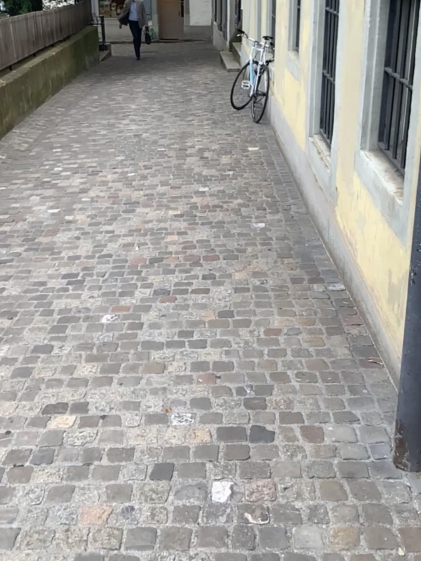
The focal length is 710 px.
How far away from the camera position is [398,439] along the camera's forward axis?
242 centimetres

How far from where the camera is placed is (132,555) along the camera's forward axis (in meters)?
2.05

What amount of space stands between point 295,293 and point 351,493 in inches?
60.7

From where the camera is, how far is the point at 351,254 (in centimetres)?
358

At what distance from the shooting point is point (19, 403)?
9.20ft

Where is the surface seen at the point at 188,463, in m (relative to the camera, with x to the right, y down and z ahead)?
(-0.07, 0.61, 2.43)

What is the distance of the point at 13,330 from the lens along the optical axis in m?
3.42

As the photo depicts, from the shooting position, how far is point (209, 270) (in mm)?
4049

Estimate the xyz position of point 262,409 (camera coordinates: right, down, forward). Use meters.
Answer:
(0.19, 0.48, 2.71)

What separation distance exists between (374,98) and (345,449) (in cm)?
171

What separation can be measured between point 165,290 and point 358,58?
1551 millimetres

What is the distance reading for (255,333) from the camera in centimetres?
330

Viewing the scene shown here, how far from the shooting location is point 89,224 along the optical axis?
4.93m

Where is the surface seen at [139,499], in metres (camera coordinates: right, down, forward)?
(-0.23, 0.69, 2.27)

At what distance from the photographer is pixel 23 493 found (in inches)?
91.1
